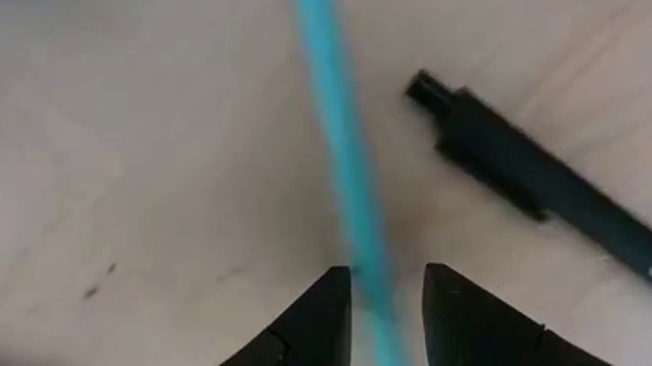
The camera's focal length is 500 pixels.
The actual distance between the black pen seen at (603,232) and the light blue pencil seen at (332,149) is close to 6.2 centimeters.
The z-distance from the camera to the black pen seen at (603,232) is 10.8 centimeters.
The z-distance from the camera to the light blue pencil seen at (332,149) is 10.8 centimeters.
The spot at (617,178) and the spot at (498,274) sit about 3.4 centimeters from each other.
